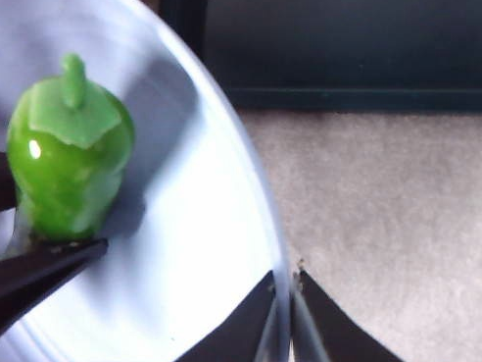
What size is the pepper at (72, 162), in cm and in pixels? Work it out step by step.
Real span: about 4.5 cm
Opposite edges: (17, 104), (111, 204)
Span in pixels = sqrt((111 - 17)^2 + (204 - 104)^2) = 137 px
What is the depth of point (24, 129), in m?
0.130
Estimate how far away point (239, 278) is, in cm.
15.0
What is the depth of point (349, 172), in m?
0.243
